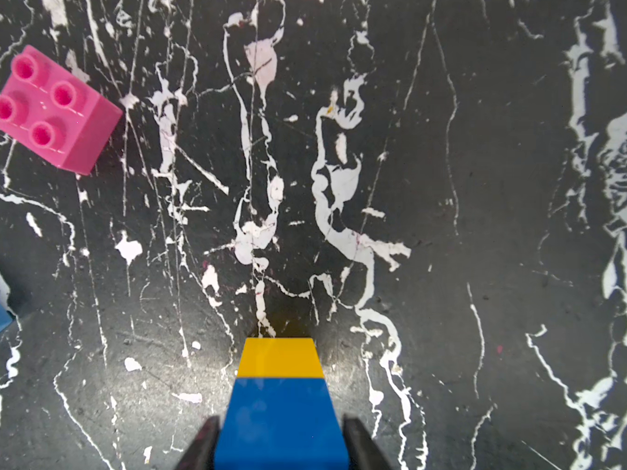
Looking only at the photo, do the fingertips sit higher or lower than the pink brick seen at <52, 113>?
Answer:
lower
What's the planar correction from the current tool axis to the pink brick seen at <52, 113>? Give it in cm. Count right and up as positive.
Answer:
(-9, 8)
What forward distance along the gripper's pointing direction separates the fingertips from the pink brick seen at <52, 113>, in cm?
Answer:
7
